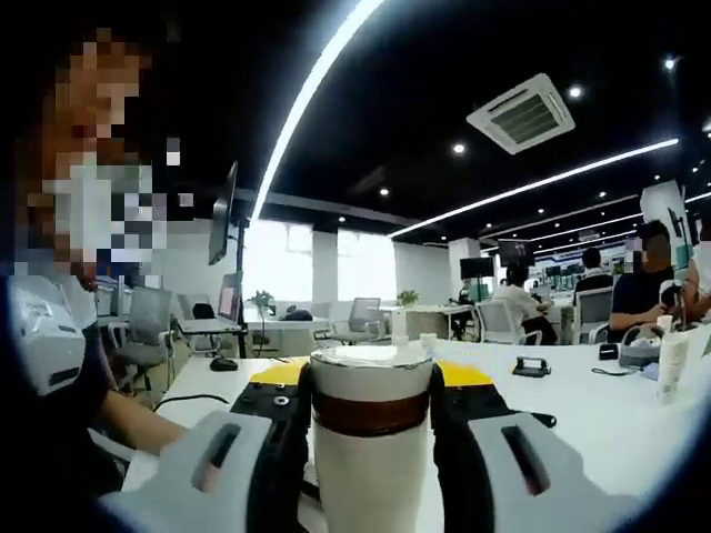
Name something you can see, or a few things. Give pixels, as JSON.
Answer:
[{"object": "cup lid", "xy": [370, 356]}]

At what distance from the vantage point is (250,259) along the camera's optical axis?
4280mm

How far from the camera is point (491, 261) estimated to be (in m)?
3.61

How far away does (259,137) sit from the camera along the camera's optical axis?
7.956ft

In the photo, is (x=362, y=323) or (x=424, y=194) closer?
(x=362, y=323)

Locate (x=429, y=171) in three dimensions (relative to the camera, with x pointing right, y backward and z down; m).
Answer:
(0.994, -3.401, -1.414)

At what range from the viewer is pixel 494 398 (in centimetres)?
6.8

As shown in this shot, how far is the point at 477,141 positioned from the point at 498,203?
222.6cm

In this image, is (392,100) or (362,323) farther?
(362,323)

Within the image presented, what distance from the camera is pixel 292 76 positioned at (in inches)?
64.52

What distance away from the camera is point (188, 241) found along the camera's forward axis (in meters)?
3.52

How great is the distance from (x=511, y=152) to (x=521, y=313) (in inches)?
76.50

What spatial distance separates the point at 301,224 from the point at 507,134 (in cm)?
430.8

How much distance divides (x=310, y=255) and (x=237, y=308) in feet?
13.67

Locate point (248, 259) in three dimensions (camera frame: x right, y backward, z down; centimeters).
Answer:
(-233.4, -425.6, -4.8)

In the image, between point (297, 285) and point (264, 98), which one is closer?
point (264, 98)

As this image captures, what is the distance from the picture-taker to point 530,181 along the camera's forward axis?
3114 millimetres

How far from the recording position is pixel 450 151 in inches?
113.11
